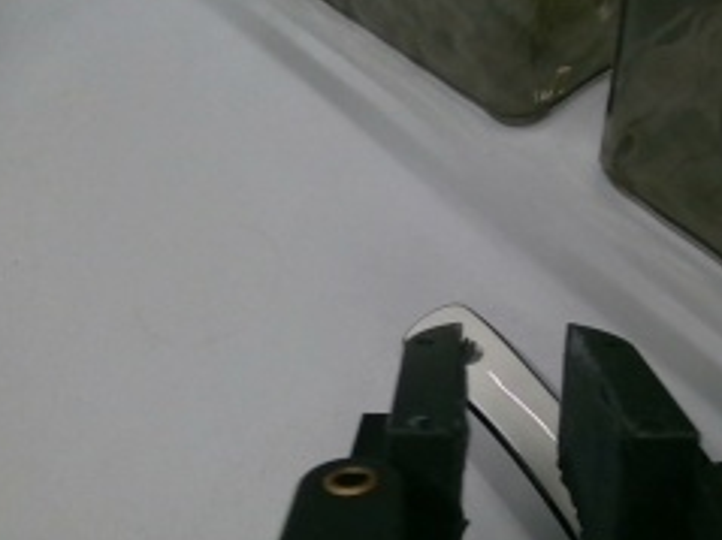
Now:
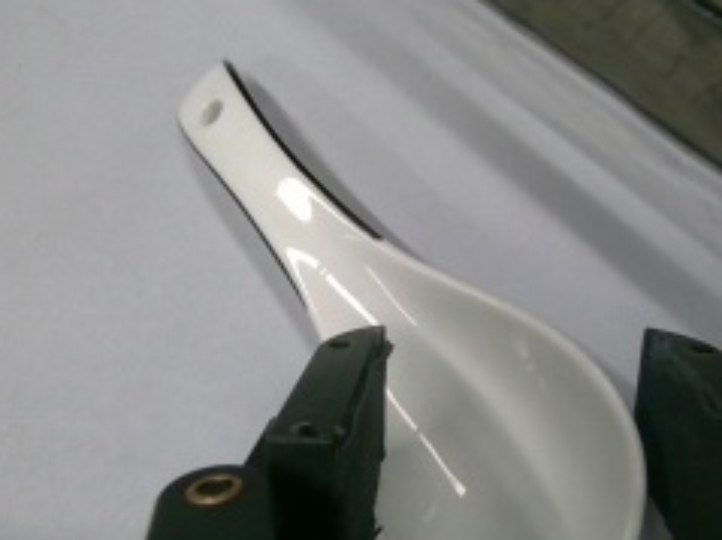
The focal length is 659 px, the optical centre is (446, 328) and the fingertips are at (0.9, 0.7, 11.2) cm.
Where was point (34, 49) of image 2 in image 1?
[252, 270]
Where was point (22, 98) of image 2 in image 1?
[242, 319]
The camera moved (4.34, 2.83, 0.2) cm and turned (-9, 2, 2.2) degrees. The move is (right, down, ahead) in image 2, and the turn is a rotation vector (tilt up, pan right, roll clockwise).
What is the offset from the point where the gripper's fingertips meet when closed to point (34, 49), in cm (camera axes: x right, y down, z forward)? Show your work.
Same point in image 1: (252, 270)
Lens distortion: small
Without the rotation = (252, 270) rotated by (9, -2, -2.2) degrees = (217, 170)
Parallax in x = 217 - 34 = 183 px
Pixels from centre = 217 - 446 = -229 px
Depth = (focal length * move right - pixels from centre * move ahead) / parallax = (659 * 4.34 - (-229) * 0.2) / 183 = (2860.06 - (-45.8)) / 183 = 2905.86 / 183 = 15.9 cm
Right of the camera = (x - centre x) * depth / focal length = (34 - 446) * 15.9 / 659 = -9.9 cm
Down from the camera = (y - centre y) * depth / focal length = (49 - 328) * 15.9 / 659 = -6.7 cm
Offset = (right, down, depth) - fingertips = (-9.9, -6.7, 15.9) - (0.9, 0.7, 11.2) = (-10.8, -7.4, 4.7) cm
Is that point where the fingertips would close? no
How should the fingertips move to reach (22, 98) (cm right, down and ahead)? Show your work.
Same point in image 1: (242, 319)
Lens distortion: small
Without the rotation = (242, 319) rotated by (9, -2, -2.2) degrees = (211, 222)
Parallax in x = 211 - 22 = 189 px
Pixels from centre = 211 - 446 = -235 px
Depth = (focal length * move right - pixels from centre * move ahead) / parallax = (659 * 4.34 - (-235) * 0.2) / 189 = (2860.06 - (-47)) / 189 = 2907.06 / 189 = 15.4 cm
Right of the camera: about -10.0 cm
Down from the camera: about -5.5 cm
Offset = (right, down, depth) - fingertips = (-10.0, -5.5, 15.4) - (0.9, 0.7, 11.2) = (-10.9, -6.2, 4.2) cm
Is that point where the fingertips would close? no
